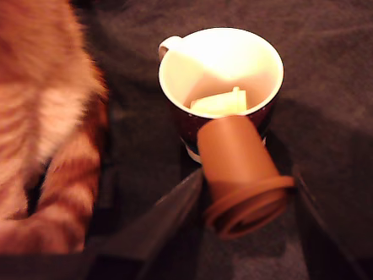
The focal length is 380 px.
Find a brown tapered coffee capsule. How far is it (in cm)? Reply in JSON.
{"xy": [240, 171], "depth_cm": 11.8}
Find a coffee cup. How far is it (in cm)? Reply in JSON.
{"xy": [182, 69], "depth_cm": 26.9}
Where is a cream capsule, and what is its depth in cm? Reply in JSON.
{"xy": [221, 102], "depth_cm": 27.1}
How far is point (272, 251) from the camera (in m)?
0.251
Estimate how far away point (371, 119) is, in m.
0.317
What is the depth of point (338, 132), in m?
0.309
